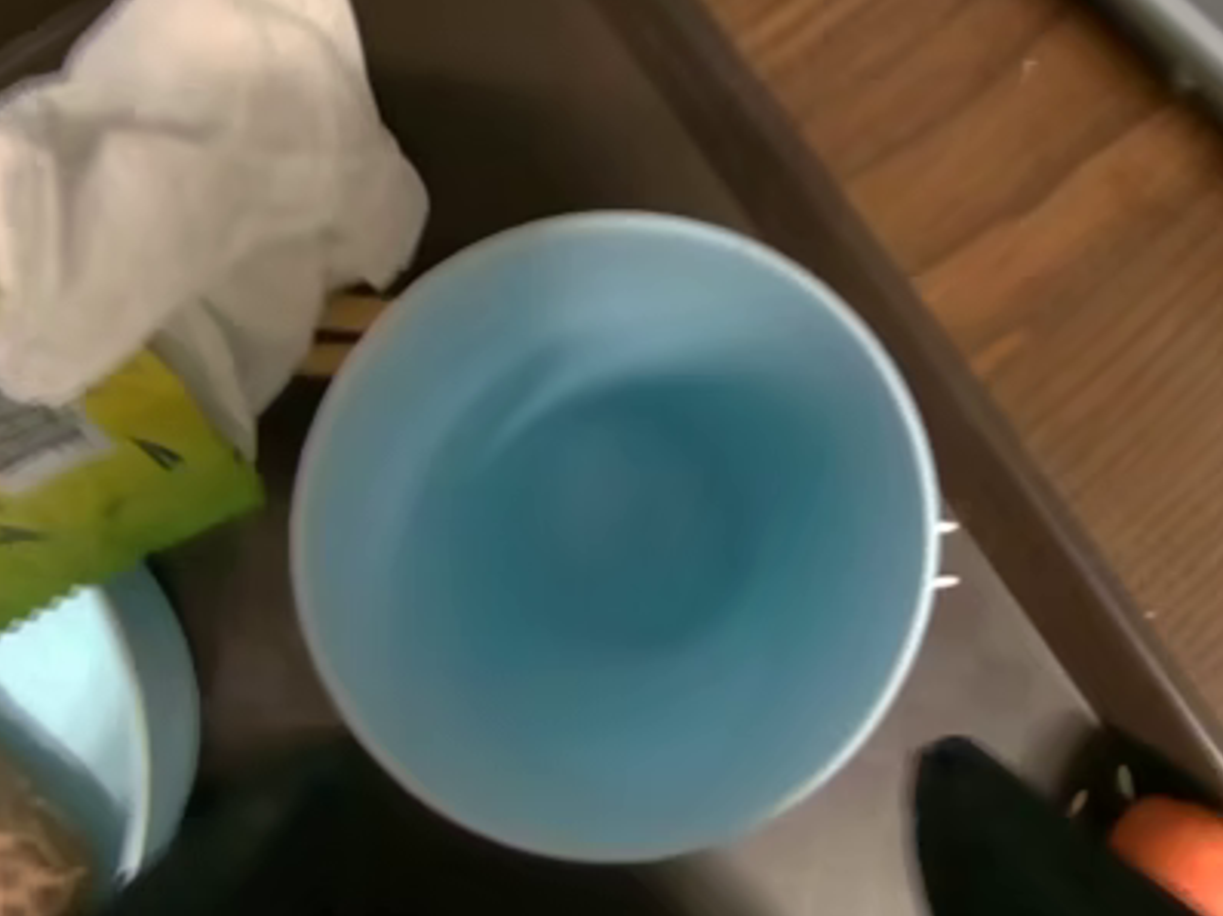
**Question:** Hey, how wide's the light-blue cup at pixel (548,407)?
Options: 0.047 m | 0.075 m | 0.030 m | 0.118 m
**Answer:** 0.075 m

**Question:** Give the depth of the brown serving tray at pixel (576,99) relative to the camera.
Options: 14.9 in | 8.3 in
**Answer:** 8.3 in

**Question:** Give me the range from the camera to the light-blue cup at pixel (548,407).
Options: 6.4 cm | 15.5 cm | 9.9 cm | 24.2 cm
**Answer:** 15.5 cm

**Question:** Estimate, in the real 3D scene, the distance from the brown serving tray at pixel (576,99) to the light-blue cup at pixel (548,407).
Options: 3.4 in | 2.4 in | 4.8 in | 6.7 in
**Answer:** 3.4 in

